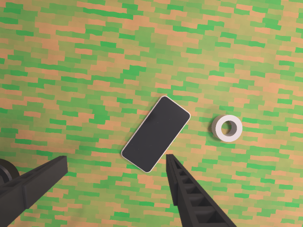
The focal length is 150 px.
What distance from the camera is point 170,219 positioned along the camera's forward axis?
0.325 metres

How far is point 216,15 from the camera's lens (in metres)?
0.298

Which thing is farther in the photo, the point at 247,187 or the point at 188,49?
the point at 247,187

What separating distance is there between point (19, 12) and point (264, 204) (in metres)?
0.642

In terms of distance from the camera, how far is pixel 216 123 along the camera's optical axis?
0.964ft

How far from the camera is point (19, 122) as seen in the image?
0.301 meters

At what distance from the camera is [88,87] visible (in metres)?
0.301

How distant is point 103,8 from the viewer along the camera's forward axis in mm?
291

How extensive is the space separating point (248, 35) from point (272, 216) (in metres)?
0.397

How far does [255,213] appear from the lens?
0.330m

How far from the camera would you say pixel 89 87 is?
0.301m

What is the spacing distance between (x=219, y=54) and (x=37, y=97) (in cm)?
37.6

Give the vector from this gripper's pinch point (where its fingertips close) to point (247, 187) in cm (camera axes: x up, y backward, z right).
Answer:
(-12.4, -21.2, 23.6)

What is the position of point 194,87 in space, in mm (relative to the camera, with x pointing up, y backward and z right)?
(53, -307, 89)

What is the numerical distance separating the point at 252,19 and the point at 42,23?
0.416 metres

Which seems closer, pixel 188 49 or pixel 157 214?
pixel 188 49

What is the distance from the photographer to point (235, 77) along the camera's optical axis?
0.308 m

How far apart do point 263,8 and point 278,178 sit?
0.358 m

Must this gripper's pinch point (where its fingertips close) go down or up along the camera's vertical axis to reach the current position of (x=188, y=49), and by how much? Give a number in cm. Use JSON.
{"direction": "up", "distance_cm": 16.6}

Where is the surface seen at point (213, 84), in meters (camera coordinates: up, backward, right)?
(0.060, -0.308, 0.128)

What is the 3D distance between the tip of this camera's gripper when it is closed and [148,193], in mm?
246

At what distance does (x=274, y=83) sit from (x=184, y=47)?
204 mm

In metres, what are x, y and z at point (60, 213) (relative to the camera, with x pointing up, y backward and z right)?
(-0.214, -0.317, -0.193)

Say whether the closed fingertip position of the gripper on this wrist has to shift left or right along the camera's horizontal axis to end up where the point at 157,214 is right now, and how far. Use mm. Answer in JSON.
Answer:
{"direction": "right", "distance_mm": 40}
